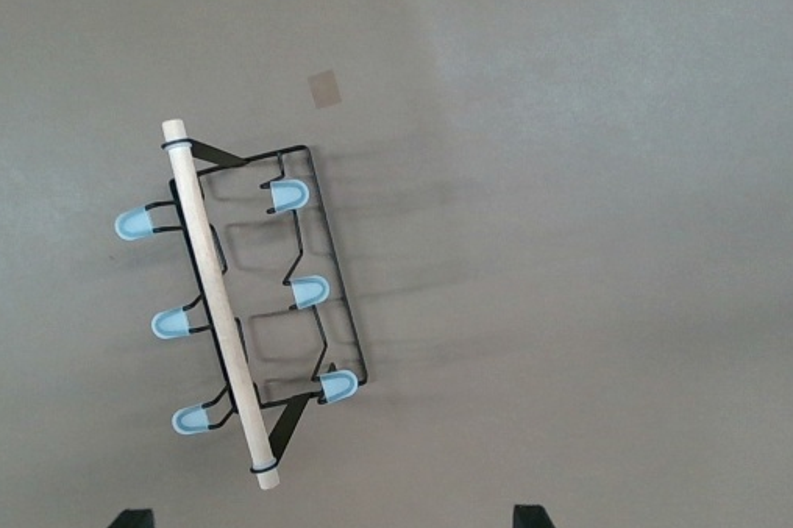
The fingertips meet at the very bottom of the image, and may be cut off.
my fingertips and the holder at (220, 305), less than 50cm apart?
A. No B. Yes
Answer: B.
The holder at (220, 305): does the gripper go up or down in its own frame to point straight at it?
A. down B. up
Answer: B.
